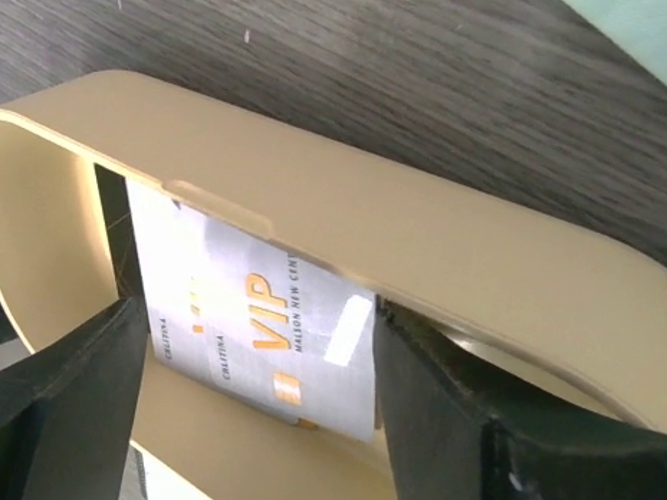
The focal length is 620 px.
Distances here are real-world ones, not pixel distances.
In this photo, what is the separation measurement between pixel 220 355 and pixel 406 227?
0.311 feet

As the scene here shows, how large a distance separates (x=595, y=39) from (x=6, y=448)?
10.4 cm

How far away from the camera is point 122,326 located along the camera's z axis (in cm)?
12.1

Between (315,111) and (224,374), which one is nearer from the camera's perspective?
(315,111)

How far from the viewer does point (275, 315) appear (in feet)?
0.534

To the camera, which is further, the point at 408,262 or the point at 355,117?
the point at 355,117

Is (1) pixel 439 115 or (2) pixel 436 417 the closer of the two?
(2) pixel 436 417

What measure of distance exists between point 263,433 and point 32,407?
0.117m

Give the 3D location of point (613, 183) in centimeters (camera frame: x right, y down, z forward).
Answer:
(4.9, -1.2, 11.4)

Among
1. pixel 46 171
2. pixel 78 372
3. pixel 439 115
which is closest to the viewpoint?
pixel 78 372

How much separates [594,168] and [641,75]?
0.018 metres

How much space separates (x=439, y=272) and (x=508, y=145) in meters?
0.034

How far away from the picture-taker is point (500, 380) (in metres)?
0.096

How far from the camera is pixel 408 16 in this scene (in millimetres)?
118

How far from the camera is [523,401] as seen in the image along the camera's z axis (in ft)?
0.285

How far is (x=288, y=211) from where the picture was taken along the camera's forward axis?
4.37 inches

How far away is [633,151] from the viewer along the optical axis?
11.0 cm

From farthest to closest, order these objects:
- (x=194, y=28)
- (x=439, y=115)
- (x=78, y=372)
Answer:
(x=194, y=28), (x=439, y=115), (x=78, y=372)

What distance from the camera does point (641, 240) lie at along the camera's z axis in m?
0.117

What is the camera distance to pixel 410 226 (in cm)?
11.1

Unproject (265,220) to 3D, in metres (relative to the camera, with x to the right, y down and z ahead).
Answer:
(-0.012, -0.005, 0.109)

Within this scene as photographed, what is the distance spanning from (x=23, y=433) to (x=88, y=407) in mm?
24

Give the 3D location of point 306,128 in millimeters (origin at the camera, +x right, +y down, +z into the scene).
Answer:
(-7, -28, 145)
